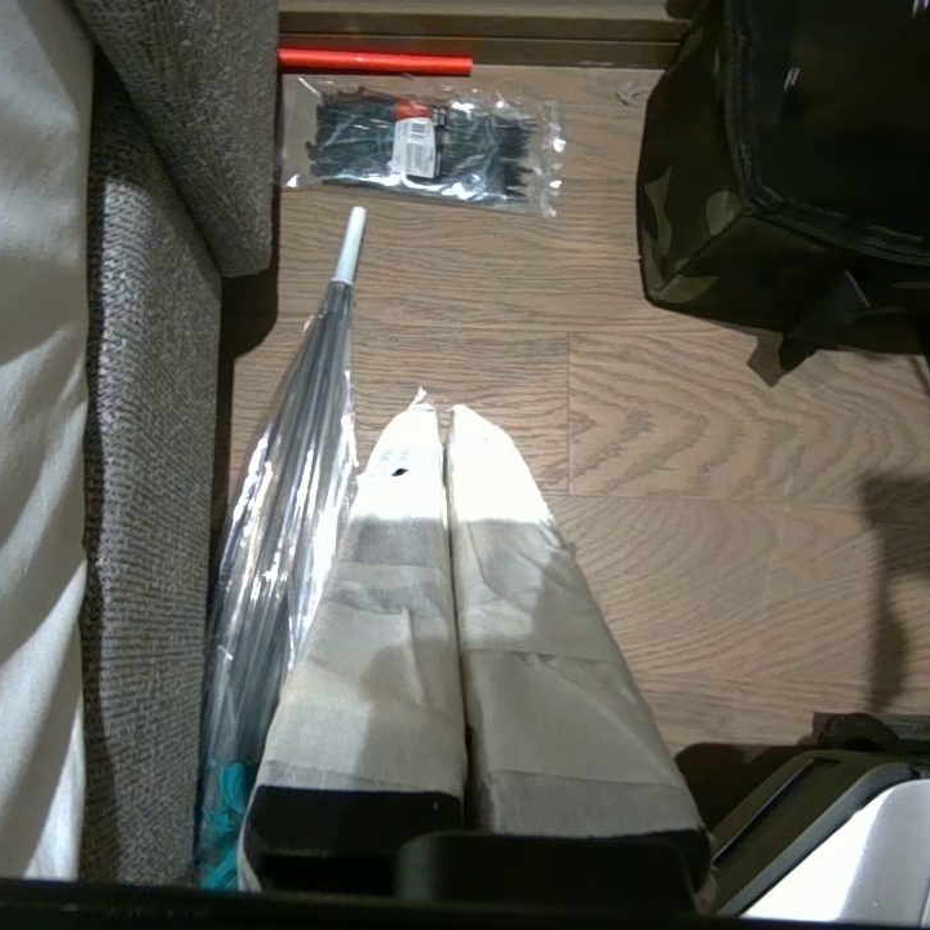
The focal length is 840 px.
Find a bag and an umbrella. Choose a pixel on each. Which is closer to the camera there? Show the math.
Bag: pixel (895, 176), depth ≈ 50.4 cm
Umbrella: pixel (299, 473), depth ≈ 63.5 cm
Comparison: 50.4 < 63.5
Closer: bag
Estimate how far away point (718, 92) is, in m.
0.537
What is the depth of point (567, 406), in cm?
66.1
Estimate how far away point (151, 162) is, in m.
0.378
